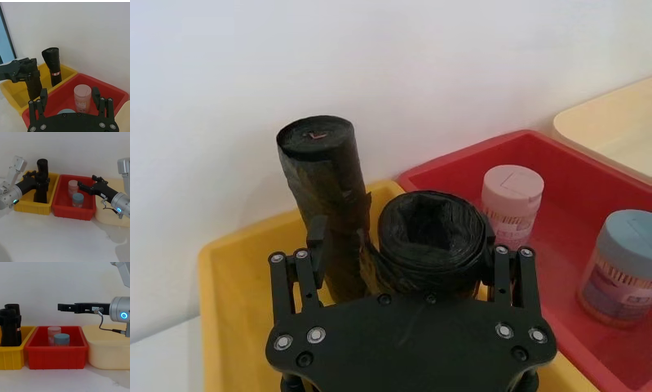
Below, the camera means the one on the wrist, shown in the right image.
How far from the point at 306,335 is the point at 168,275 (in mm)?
223

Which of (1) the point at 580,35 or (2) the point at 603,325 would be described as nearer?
(2) the point at 603,325

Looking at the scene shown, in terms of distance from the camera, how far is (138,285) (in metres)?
0.255

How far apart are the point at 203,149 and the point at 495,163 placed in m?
0.278

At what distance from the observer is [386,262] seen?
0.131 meters

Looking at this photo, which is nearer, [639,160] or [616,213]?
[616,213]

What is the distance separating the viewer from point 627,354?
0.222 metres

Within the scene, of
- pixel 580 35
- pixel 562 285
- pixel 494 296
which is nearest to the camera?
pixel 494 296

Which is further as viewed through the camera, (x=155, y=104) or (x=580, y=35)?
(x=580, y=35)

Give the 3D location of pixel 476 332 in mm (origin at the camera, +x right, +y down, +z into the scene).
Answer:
(28, 48, 108)

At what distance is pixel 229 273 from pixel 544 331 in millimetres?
240

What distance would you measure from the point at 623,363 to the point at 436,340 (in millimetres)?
194

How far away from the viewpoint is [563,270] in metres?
0.286

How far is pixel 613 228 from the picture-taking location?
0.213 meters

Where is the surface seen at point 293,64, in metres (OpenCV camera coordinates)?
(-0.076, -0.097, 0.246)

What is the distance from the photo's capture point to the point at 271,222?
0.900 feet

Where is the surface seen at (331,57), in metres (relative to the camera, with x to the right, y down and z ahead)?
(-0.049, -0.107, 0.258)

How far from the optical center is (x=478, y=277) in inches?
5.61

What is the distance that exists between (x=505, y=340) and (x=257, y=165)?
225mm

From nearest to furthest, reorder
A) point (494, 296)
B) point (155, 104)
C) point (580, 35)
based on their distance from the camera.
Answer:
point (494, 296)
point (155, 104)
point (580, 35)

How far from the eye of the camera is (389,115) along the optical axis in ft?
1.001

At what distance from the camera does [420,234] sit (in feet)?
0.485

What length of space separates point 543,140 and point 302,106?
9.58 inches
